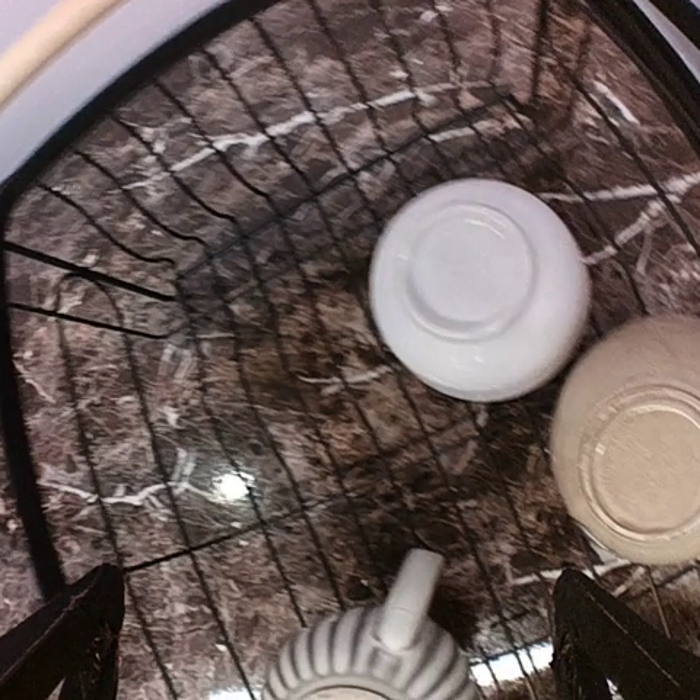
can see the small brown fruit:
NO.
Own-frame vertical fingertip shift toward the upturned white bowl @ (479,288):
Up.
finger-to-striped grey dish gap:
10.9cm.
